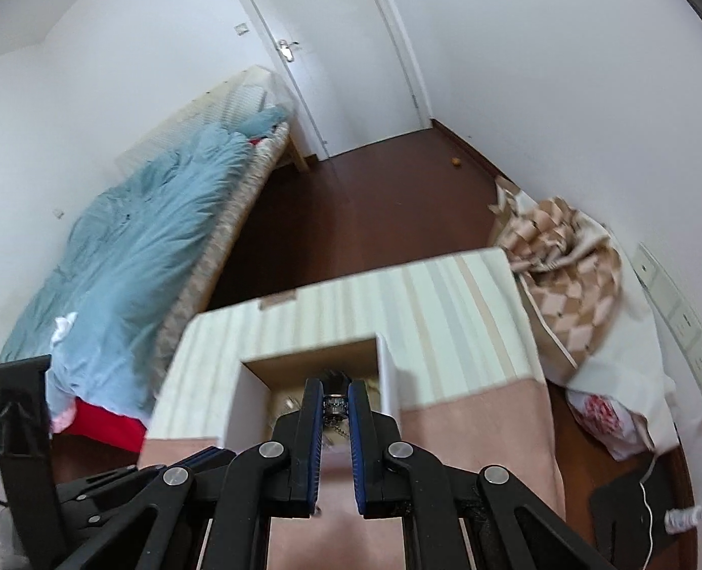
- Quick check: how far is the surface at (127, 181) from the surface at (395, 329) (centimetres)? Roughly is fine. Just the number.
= 222
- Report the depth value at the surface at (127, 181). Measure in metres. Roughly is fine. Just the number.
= 1.70
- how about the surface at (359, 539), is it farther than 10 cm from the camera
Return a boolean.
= true
